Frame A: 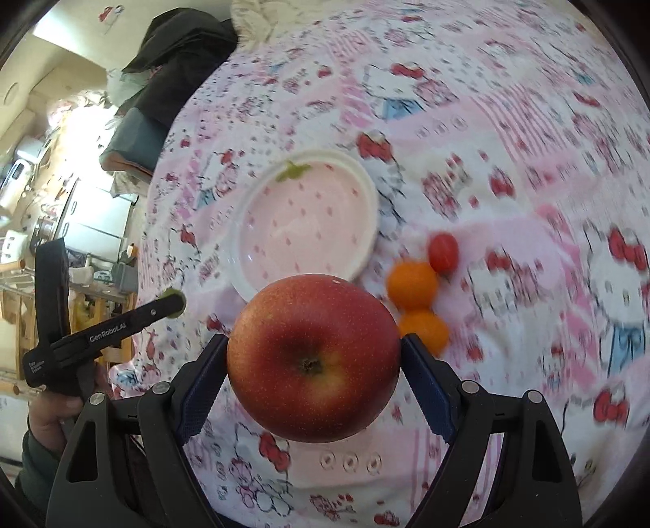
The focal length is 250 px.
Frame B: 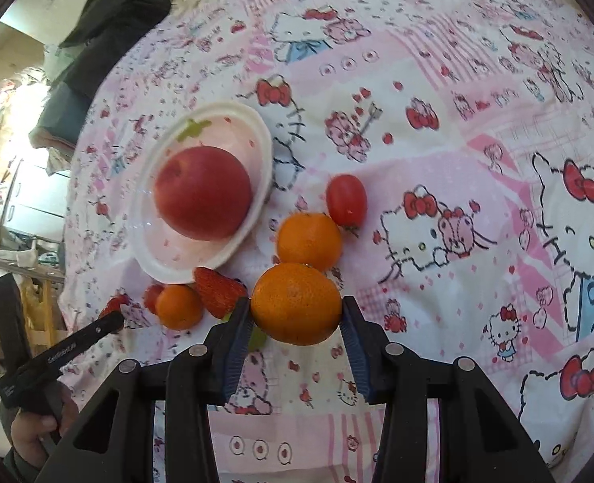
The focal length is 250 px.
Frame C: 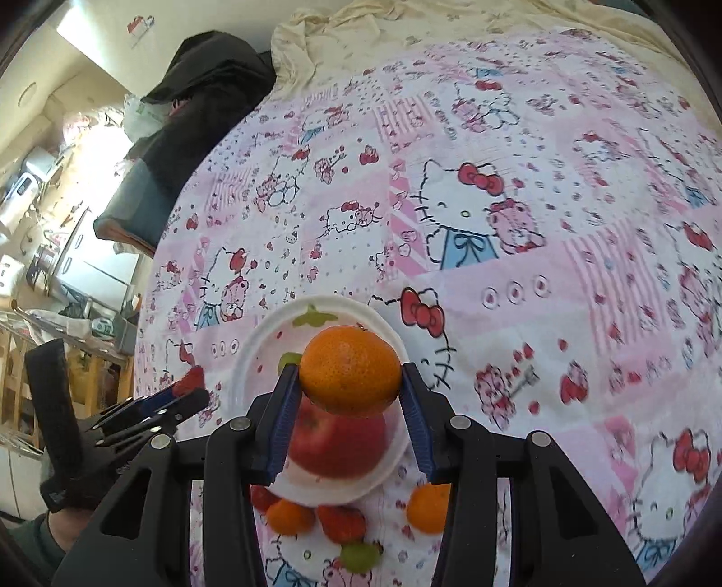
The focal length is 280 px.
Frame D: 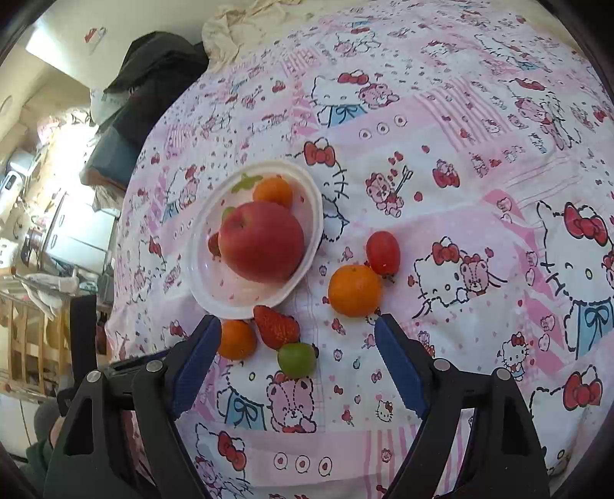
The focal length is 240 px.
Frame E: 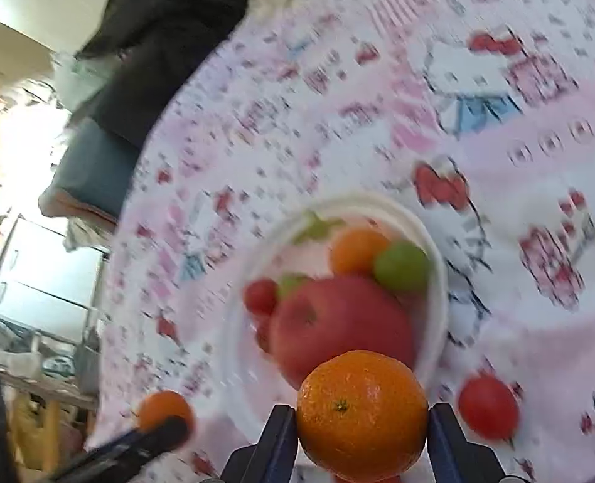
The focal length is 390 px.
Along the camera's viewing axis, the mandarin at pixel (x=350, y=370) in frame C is 10.2 cm out.
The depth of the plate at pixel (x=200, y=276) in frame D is 28.9 cm.
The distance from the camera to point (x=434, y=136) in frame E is 26.2 cm.
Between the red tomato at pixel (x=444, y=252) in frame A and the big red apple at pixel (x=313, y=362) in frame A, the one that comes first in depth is the big red apple.
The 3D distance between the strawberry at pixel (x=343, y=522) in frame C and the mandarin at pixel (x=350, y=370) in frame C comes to 16.2 cm.
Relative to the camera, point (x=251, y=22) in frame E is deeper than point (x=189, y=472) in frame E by 53.1 cm.
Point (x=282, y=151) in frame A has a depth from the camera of 32.5 cm.
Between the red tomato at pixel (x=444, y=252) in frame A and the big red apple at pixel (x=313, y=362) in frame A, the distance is 15.1 cm.
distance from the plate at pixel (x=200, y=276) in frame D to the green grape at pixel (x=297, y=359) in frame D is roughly 17.8 cm
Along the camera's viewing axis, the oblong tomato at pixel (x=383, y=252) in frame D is 17.8 cm out.
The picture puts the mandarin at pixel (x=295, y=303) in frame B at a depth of 10.2 cm.
